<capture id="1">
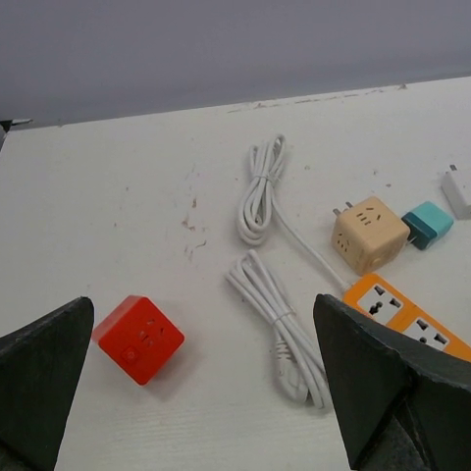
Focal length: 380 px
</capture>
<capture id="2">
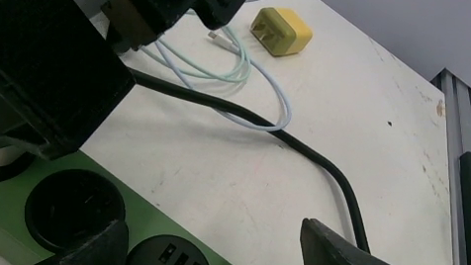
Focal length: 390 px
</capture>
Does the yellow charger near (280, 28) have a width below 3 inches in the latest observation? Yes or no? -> yes
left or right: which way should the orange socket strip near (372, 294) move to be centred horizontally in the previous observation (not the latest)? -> left
